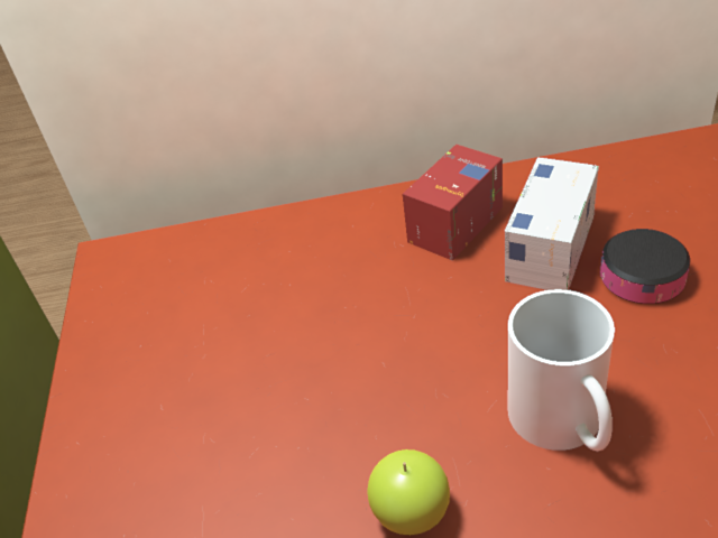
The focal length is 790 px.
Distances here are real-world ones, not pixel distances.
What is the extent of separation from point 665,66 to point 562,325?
1.681 feet

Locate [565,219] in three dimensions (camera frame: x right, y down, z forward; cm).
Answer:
(21.0, -5.1, 80.0)

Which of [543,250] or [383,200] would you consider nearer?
[543,250]

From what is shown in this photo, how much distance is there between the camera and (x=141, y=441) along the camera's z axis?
751mm

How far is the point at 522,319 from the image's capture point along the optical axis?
677 millimetres

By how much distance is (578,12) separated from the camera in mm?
963

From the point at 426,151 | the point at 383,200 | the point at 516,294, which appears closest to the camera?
the point at 516,294

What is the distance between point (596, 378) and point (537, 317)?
79mm

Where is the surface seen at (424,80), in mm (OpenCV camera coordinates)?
(83, -239, 994)

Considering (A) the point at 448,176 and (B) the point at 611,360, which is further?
(A) the point at 448,176

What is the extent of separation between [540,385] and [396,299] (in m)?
0.245

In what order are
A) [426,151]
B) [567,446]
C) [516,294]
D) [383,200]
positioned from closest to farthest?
[567,446]
[516,294]
[383,200]
[426,151]

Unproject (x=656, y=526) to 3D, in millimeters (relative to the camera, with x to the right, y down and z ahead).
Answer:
(237, 205, 626)

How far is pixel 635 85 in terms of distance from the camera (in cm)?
104.4

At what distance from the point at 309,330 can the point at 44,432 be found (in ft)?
0.918

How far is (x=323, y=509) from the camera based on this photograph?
26.51 inches

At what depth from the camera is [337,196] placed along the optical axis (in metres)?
0.995

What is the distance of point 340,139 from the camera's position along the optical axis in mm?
1034

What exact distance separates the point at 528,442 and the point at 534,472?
0.031 m

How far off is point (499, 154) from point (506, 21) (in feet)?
0.632

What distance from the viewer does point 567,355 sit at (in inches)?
28.28

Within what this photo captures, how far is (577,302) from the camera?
2.192ft

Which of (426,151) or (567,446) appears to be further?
(426,151)
